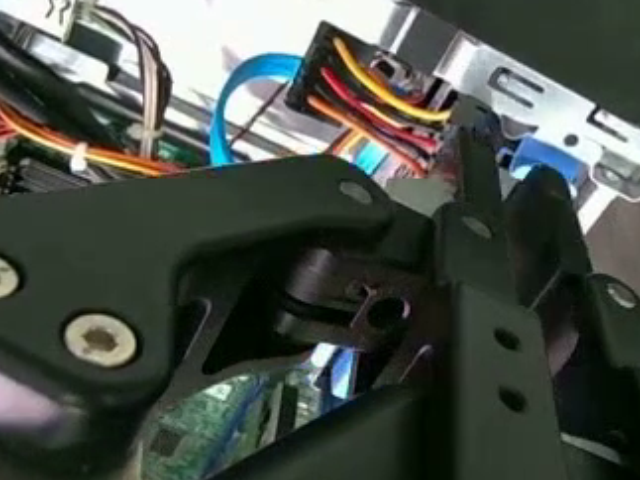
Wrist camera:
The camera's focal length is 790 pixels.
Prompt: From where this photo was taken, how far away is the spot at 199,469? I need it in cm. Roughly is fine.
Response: 49 centimeters

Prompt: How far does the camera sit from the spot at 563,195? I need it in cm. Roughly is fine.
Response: 15 centimeters

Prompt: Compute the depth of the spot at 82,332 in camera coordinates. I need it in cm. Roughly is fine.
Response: 7 centimeters

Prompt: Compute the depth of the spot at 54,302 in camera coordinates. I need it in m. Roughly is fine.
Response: 0.08 meters

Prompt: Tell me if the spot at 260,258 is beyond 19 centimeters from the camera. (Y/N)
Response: N

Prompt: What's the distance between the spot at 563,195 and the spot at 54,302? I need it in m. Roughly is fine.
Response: 0.10 meters

